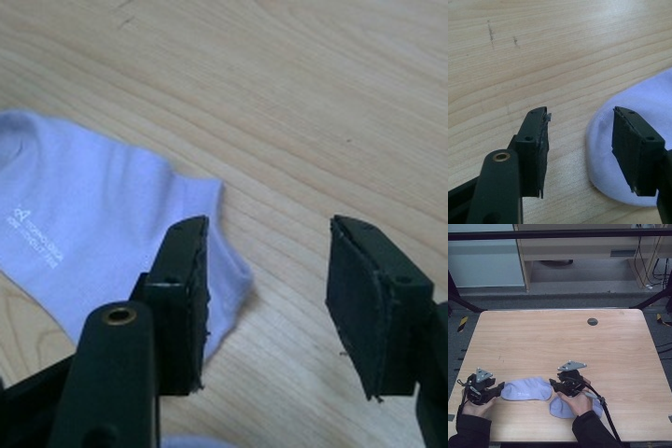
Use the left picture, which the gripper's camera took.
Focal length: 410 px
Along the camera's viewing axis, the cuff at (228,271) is 6 in out.
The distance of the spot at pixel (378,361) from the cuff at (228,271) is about 3 in.
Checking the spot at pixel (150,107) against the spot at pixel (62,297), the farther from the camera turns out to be the spot at pixel (150,107).
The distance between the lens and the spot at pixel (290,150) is 8 in.
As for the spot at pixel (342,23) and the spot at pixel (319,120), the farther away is the spot at pixel (342,23).
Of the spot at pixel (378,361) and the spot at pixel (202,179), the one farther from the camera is the spot at pixel (202,179).
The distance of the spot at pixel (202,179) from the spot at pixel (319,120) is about 3 in.
